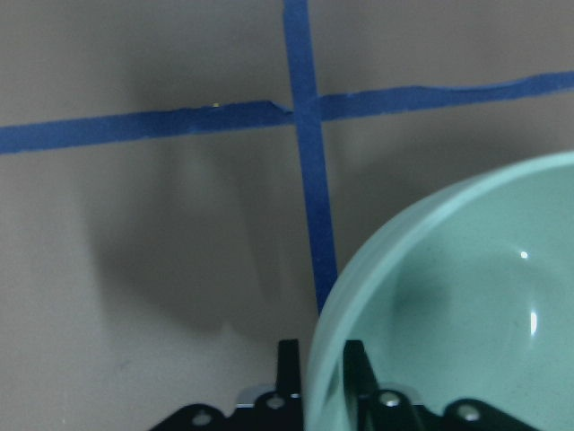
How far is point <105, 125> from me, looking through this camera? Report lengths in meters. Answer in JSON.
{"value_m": 0.153}

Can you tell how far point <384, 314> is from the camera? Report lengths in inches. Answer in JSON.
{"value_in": 6.4}

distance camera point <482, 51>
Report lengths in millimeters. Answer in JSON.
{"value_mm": 169}

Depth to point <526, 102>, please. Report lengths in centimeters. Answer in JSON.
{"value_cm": 17.5}

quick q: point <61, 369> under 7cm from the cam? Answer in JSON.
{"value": false}

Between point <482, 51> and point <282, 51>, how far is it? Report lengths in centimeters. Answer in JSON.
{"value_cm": 8.2}

